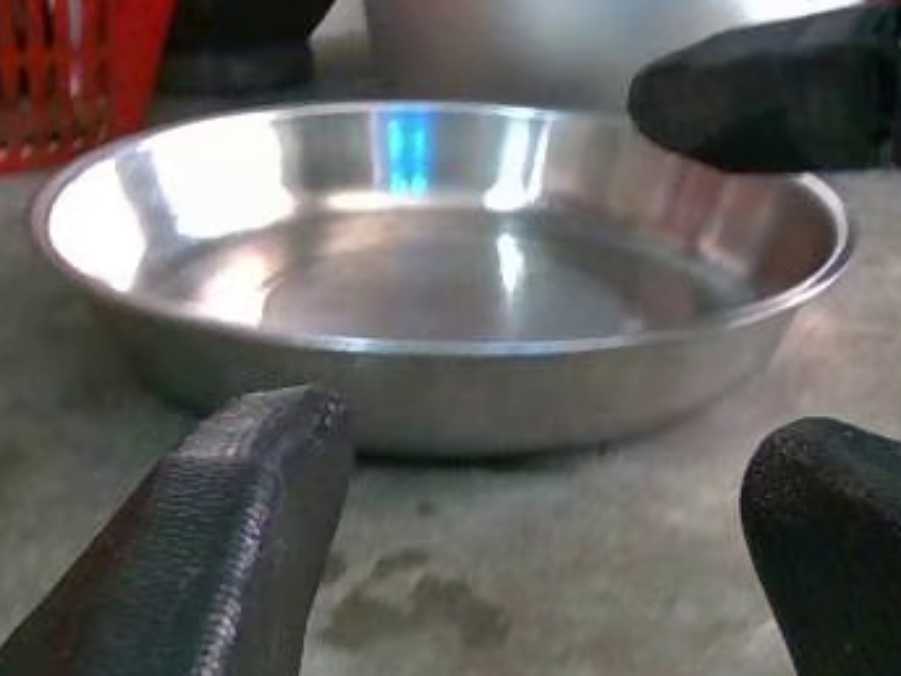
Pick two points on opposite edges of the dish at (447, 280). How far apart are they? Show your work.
Physical span ≈ 15.0 cm
Edge pixels: (64, 280), (836, 280)
Span in the image = 836 − 64 = 772 px
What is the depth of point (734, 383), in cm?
21.8
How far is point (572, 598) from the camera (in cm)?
17.0
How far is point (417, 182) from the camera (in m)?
0.328
